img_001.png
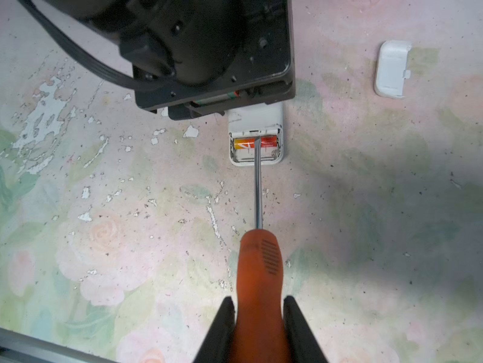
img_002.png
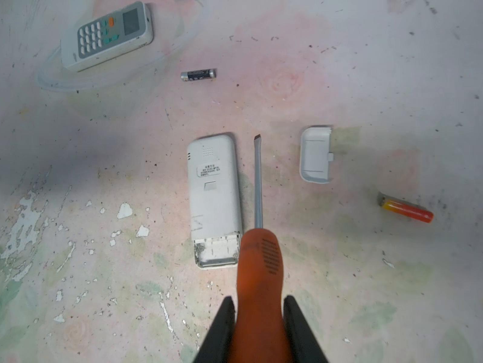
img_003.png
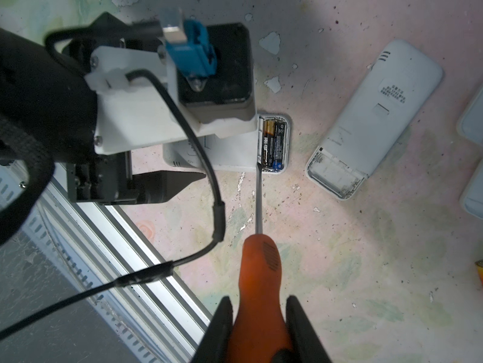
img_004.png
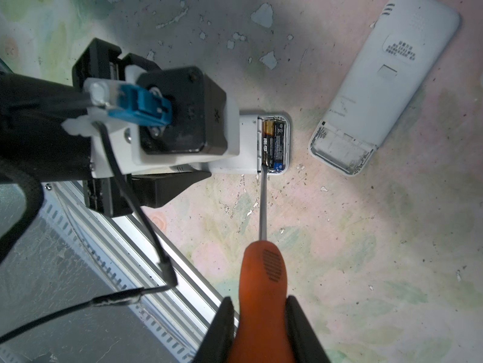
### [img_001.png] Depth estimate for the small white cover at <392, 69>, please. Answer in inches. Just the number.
8.0

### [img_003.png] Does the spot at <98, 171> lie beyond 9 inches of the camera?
No.

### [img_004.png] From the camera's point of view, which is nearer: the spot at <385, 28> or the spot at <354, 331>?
spot at <385, 28>

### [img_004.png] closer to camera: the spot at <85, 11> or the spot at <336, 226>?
spot at <336, 226>

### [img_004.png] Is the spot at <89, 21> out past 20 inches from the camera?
No.

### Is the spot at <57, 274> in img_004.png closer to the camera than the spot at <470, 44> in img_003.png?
No.

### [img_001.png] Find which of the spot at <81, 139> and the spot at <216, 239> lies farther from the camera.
spot at <81, 139>

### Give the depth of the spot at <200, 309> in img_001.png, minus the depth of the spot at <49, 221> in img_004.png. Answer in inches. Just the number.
-5.1

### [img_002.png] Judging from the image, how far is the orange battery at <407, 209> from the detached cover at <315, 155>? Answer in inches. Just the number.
3.8

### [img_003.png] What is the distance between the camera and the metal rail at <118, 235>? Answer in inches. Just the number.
10.9

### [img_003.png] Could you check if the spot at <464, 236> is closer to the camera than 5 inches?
No.

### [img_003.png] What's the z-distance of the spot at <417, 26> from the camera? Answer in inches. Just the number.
6.9

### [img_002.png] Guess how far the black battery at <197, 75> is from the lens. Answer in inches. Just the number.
10.3

